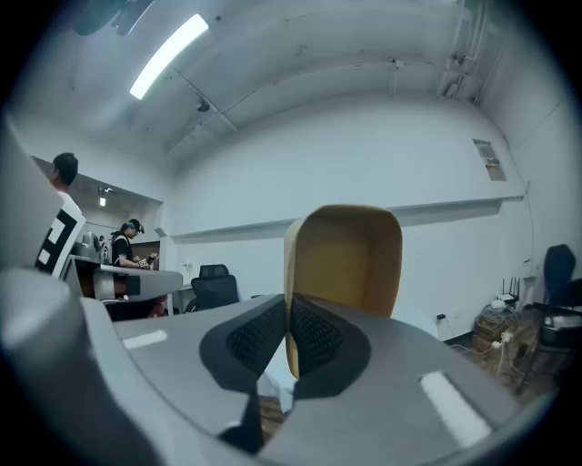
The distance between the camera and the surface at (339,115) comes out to one hundred thirty-one centimetres.
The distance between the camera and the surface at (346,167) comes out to one hundred twenty-one centimetres.
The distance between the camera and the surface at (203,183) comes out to one hundred ninety-three centimetres.
